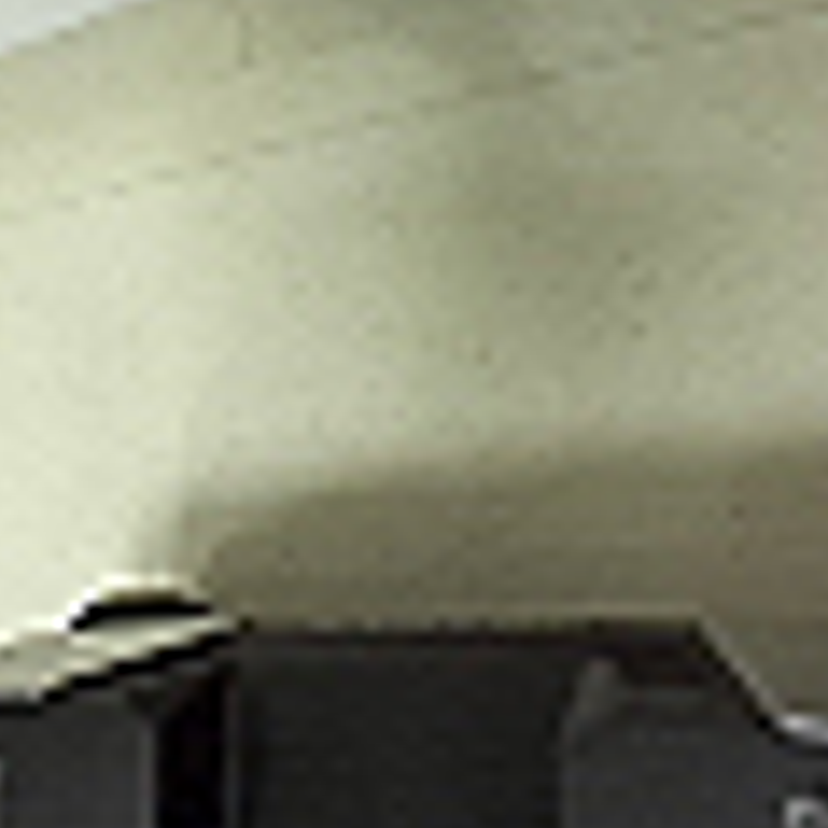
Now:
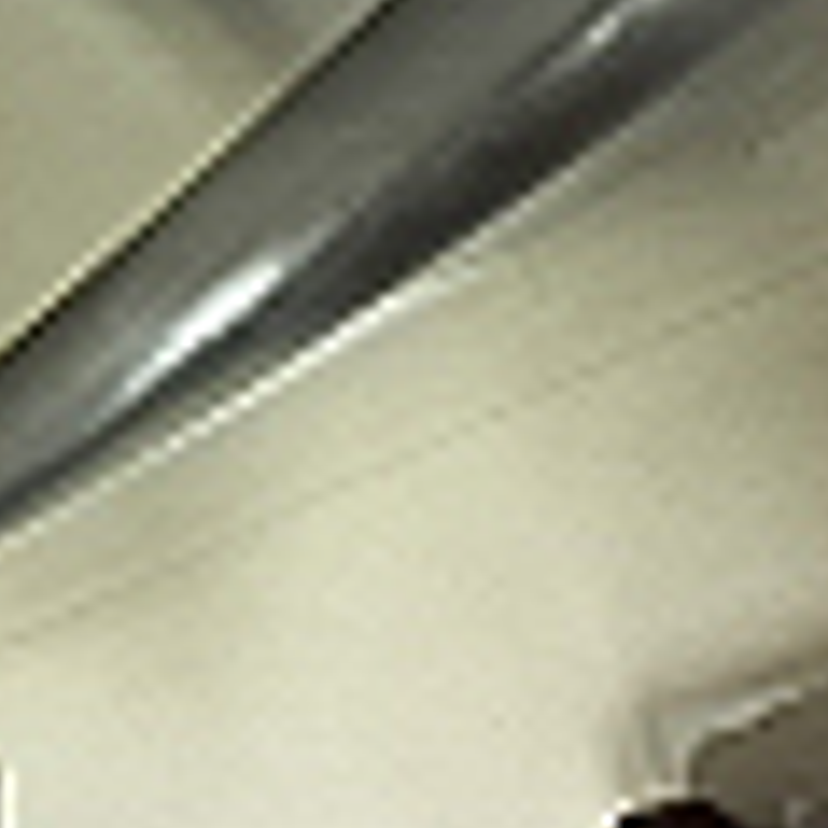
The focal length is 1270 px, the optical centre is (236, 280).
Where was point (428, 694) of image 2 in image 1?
out of view
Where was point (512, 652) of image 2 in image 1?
[89, 426]
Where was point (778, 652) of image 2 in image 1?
[319, 480]
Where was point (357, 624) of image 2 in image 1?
out of view
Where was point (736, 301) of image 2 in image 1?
[419, 107]
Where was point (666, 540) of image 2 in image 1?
[268, 341]
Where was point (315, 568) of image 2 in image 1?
out of view
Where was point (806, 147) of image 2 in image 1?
out of view
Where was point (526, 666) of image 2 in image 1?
[97, 444]
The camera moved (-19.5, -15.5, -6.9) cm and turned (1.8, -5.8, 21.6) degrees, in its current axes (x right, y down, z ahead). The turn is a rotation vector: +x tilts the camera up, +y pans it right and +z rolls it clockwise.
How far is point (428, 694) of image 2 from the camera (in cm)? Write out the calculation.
Match in image 1: out of view, so can't triangulate
Depth by eye ≈ 115.8 cm
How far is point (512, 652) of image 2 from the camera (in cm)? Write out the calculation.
Match in image 1: (89, 426)
Lens distortion: small
Corrected for the turn = (89, 426) rotated by (-1.8, 5.8, -21.6) degrees = (286, 485)
Shift in x = 286 − 512 = -226 px
Pixels from centre = 286 − 236 = 50 px
Depth = (focal length × move right − pixels from centre × move ahead) / shift = (1270 × (-19.5) − 50 × (-6.9)) / (-226) = (-24765 − (-345)) / (-226) = -24420 / (-226) = 108.1 cm
